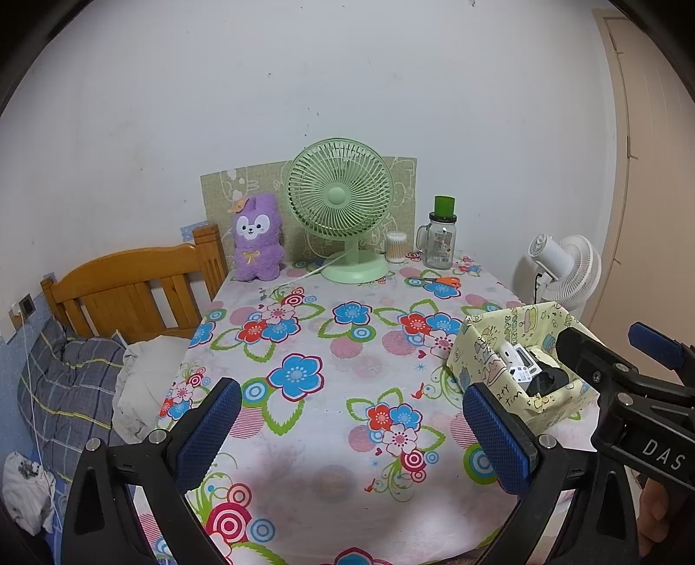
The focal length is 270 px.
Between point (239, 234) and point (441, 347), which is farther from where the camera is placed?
point (239, 234)

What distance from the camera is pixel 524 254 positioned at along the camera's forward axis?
84.2 centimetres

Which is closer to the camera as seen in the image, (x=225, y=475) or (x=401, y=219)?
(x=225, y=475)

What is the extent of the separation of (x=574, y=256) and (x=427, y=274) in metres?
0.56

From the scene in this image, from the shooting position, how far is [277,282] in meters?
0.64

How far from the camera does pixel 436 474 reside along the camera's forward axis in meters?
0.24

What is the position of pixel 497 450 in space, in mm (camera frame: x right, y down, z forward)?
(52, 52, 74)

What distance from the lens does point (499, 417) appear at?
80 millimetres

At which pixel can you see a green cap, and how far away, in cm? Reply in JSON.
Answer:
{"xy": [445, 207], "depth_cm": 59.0}

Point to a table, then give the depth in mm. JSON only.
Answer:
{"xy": [322, 439], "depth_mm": 285}

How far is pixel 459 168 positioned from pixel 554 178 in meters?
0.44

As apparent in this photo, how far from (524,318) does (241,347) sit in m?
0.46

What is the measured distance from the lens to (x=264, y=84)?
48.1 centimetres

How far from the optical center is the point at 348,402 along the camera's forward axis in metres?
0.33

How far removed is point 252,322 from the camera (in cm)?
49.7

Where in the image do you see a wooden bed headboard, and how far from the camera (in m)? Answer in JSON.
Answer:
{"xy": [125, 287], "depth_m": 0.650}

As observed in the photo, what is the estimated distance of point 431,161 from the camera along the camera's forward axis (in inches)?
25.62

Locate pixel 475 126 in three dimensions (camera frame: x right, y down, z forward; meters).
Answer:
(0.371, -0.525, 0.597)

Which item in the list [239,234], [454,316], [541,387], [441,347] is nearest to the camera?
[541,387]

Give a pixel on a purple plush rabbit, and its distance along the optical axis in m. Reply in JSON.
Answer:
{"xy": [257, 236], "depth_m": 0.603}

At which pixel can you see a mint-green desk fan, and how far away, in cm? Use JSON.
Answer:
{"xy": [342, 204], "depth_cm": 48.1}

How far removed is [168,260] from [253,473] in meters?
0.66
